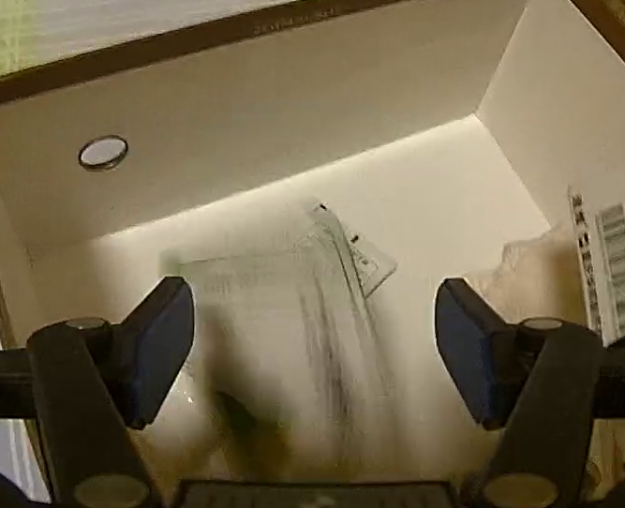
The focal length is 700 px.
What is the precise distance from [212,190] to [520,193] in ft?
0.51

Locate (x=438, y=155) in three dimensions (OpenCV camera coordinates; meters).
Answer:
(0.064, -0.050, 0.351)

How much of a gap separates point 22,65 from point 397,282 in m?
0.23

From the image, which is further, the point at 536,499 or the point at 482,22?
the point at 482,22

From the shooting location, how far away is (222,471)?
0.27 m

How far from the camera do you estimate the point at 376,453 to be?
0.921 ft

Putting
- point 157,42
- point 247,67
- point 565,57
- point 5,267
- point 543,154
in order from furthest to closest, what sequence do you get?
point 543,154 → point 565,57 → point 247,67 → point 157,42 → point 5,267

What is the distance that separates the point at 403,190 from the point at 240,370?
119 millimetres

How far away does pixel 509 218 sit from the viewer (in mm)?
340

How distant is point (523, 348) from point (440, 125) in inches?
10.33

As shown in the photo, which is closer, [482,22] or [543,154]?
[482,22]

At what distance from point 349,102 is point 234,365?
12.2cm

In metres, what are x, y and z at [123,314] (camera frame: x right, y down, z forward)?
(-0.080, 0.027, 0.291)

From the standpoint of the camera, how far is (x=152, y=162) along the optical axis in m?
0.27

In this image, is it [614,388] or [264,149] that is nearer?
[614,388]

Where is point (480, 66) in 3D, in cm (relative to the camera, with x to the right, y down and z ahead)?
(8.2, -8.9, 32.4)

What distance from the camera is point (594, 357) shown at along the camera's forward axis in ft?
0.31

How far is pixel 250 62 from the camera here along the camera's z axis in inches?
9.63

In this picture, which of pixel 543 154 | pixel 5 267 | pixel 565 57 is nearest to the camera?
pixel 5 267

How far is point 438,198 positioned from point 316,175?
61mm

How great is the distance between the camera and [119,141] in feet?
0.82

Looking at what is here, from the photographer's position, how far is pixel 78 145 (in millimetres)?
243

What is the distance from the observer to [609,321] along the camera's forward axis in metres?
0.17
